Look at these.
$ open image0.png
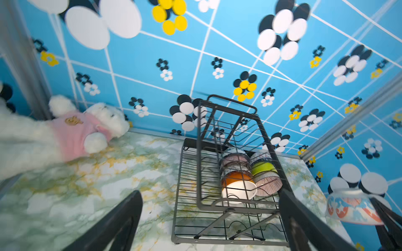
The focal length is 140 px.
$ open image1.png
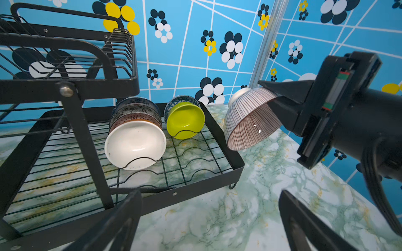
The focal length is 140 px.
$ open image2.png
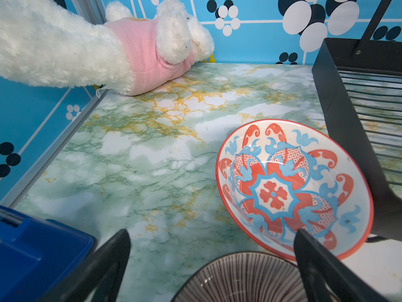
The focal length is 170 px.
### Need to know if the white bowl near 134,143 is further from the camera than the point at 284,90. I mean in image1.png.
yes

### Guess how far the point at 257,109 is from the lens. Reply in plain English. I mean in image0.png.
Its depth is about 23.3 inches.

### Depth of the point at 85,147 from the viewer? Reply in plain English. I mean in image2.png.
Approximately 10.2 inches.

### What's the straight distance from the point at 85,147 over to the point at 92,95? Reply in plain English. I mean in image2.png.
They're about 5.9 inches apart.

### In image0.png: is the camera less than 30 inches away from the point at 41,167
yes

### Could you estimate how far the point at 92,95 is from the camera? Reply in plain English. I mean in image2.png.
13.9 inches or so.

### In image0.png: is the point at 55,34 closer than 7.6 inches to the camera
no

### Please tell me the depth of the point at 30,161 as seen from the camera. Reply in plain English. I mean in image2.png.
Maybe 10.9 inches.

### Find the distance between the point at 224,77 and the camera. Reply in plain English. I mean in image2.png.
13.7 inches.

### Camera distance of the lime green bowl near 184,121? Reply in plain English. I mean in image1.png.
Its depth is about 17.5 inches.

